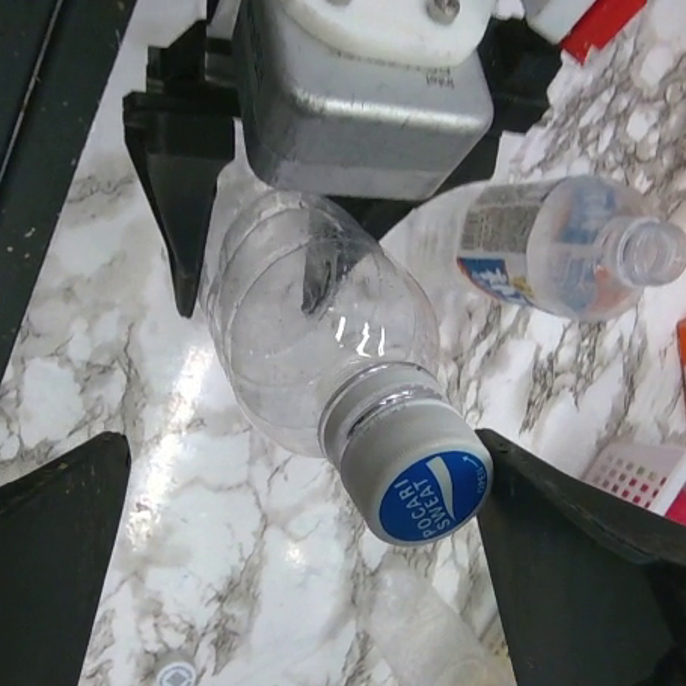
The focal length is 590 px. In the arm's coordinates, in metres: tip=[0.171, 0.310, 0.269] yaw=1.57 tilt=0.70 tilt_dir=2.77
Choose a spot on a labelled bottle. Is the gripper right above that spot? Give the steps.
Labelled bottle: at (575, 248)
Where the gripper would land: (290, 436)
Gap right in the image ≈ 0.157 m
Gap up in the image ≈ 0.043 m
Image right, in the arm's axes = (cos(yaw), sin(yaw)) = (cos(1.57), sin(1.57)) = (0.001, 1.000)
Image up, in the arm's axes = (-sin(yaw), cos(yaw)) = (-1.000, 0.001)
Move = gap right * image right + gap up * image up = 0.157 * (0.001, 1.000) + 0.043 * (-1.000, 0.001) = (-0.043, 0.157) m
Goal = tip + move = (0.171, 0.310) + (-0.043, 0.157) = (0.128, 0.467) m
Distance to move = sqrt((-0.043)^2 + 0.157^2) = 0.163 m
Lined up (within 0.02 m)? 0.163 >= 0.02, so no
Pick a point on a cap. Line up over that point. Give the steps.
Cap: at (413, 466)
Where the gripper would land: (290, 436)
Gap right in the image ≈ 0.015 m
Gap up in the image ≈ 0.006 m, ignoring height (the point only appears below the landing spot because of the viewpoint)
Image right, in the arm's axes = (cos(yaw), sin(yaw)) = (cos(1.57), sin(1.57)) = (0.001, 1.000)
Image up, in the arm's axes = (-sin(yaw), cos(yaw)) = (-1.000, 0.001)
Move = gap right * image right + gap up * image up = 0.015 * (0.001, 1.000) + 0.006 * (-1.000, 0.001) = (-0.006, 0.015) m
Goal = tip + move = (0.171, 0.310) + (-0.006, 0.015) = (0.165, 0.325) m
Distance to move = sqrt((-0.006)^2 + 0.015^2) = 0.016 m
Lined up already (within 0.02 m)? 0.016 < 0.02, so yes
